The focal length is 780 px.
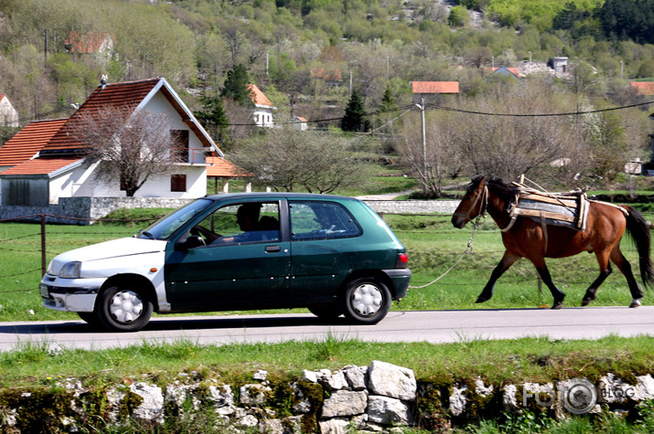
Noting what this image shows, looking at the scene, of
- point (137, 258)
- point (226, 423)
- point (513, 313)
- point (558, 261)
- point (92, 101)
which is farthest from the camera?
point (92, 101)

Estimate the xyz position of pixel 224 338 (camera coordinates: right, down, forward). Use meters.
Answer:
(-1.25, 1.48, 9.49)

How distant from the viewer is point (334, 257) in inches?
421

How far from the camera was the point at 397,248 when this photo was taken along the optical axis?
1112cm

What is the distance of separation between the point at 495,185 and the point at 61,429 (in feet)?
29.2

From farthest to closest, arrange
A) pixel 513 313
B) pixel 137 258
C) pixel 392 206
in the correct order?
pixel 392 206 → pixel 513 313 → pixel 137 258

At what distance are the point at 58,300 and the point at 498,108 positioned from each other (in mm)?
54179

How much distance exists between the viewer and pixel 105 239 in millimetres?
29844

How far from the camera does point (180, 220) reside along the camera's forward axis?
419 inches

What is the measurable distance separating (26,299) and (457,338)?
31.8 feet

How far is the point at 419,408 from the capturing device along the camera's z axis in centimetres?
715

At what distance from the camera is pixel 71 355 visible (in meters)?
7.49

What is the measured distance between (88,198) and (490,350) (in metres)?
39.6

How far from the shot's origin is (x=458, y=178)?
224 ft

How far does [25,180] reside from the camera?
52188mm

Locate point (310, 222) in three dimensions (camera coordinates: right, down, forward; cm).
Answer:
(-23, 8, 1085)

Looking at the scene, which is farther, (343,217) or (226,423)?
(343,217)

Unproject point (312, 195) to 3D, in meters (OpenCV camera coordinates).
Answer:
(-0.21, -0.30, 11.06)

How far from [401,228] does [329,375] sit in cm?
2870

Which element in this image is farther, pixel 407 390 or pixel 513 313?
pixel 513 313

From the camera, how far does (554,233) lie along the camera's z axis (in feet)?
43.6

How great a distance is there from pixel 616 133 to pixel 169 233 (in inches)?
2883

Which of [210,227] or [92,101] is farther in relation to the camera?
[92,101]
